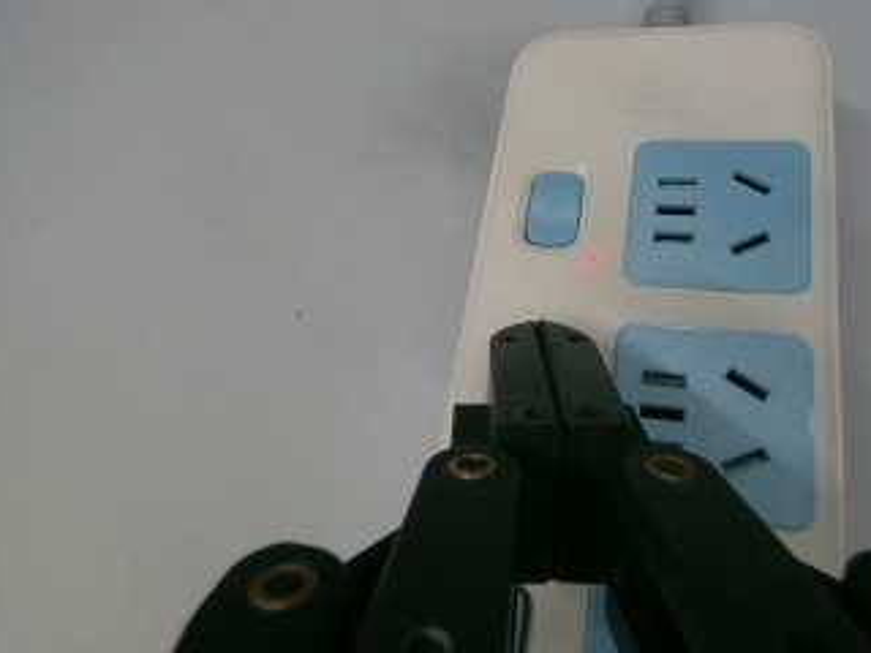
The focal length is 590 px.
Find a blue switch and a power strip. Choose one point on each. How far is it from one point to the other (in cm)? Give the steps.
Blue switch: pixel (553, 208), depth: about 12.6 cm
Power strip: pixel (660, 93), depth: about 13.1 cm
Offset in the image plane: about 3.6 cm
Depth offset = 13.1 - 12.6 = 0.5 cm
Straight-line distance = sqrt(offset in the image plane^2 + depth offset^2) = sqrt(3.6^2 + 0.5^2) = 3.6 cm
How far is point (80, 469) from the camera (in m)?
0.165
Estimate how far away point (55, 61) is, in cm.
23.6
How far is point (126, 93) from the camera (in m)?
0.218
